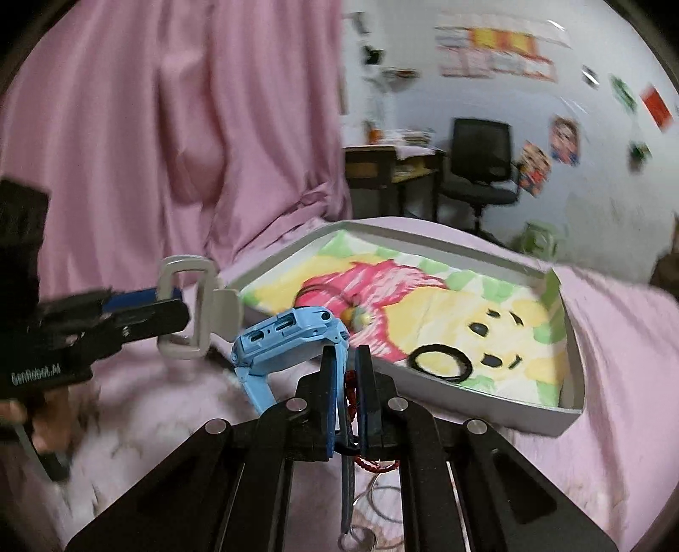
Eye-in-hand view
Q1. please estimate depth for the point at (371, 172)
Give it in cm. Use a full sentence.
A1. The distance from the camera to the point at (371, 172) comes out to 99.0 cm.

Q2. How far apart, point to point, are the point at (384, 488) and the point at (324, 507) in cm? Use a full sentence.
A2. The vector from the point at (384, 488) to the point at (324, 507) has a length of 4.0 cm.

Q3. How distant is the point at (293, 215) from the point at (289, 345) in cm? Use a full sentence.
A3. Measured point to point, the point at (289, 345) and the point at (293, 215) are 83.9 cm apart.

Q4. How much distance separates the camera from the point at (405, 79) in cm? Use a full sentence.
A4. The distance from the camera to the point at (405, 79) is 157.2 cm.

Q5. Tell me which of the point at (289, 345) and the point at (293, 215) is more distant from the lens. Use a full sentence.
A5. Of the point at (289, 345) and the point at (293, 215), the one sitting further away is the point at (293, 215).

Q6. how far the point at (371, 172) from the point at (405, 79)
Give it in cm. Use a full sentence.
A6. Measured in 3D, the distance from the point at (371, 172) to the point at (405, 79) is 139.2 cm.

